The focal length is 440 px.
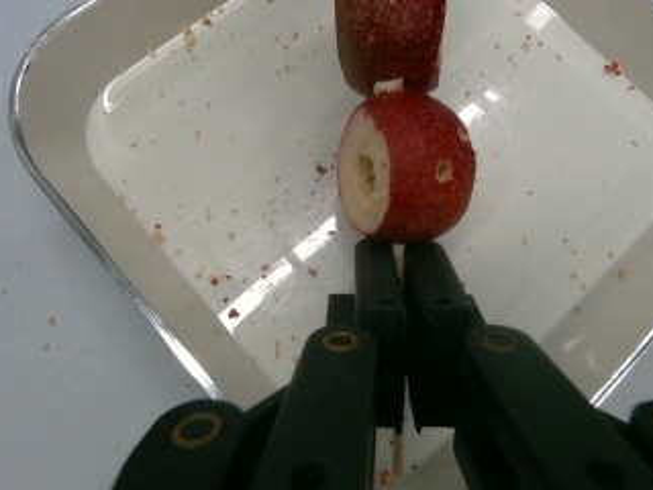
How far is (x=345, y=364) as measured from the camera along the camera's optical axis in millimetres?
64

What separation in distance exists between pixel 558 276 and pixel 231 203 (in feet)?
0.289

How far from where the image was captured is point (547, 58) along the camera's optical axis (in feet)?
0.422

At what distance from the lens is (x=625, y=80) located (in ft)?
0.417

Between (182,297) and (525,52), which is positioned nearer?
(182,297)

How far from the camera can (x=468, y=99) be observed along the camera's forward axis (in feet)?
0.410

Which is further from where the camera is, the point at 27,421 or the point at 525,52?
the point at 525,52

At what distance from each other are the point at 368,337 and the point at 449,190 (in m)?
0.030

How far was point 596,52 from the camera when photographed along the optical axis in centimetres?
12.9

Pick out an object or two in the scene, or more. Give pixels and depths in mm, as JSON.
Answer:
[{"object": "glossy white tray", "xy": [70, 113], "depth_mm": 117}, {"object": "thin skewer", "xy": [398, 454], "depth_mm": 93}, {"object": "fruit", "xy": [407, 166], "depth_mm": 77}]

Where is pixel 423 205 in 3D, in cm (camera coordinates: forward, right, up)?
(7.9, 1.8, 0.7)

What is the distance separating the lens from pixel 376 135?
80 mm

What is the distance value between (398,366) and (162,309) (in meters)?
0.054

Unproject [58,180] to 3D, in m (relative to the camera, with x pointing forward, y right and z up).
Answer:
(0.104, -0.061, 0.015)

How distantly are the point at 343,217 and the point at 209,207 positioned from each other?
0.116 ft

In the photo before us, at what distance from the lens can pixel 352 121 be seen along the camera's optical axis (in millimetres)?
87

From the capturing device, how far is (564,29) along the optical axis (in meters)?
0.131
